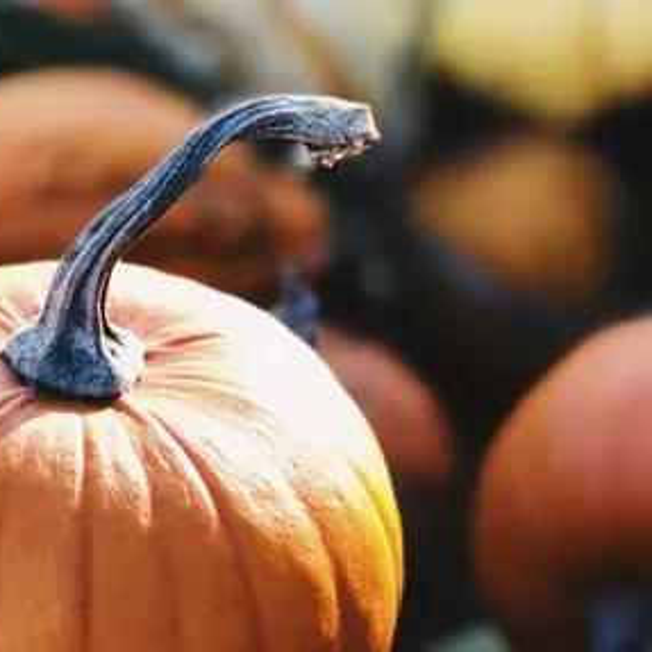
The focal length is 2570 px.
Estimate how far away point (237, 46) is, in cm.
119.2
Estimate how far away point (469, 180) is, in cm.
120.3
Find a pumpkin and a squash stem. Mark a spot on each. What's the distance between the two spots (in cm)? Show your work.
Pumpkin: at (82, 164), depth ≈ 109.6 cm
Squash stem: at (101, 246), depth ≈ 76.5 cm
Gap in the image plane ≈ 4.5 cm
Depth gap = 109.6 − 76.5 = 33.1 cm
Distance = √(gap in the image plane² + depth gap²) = √(4.5² + 33.1²) = 33.4 cm
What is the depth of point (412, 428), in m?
1.059
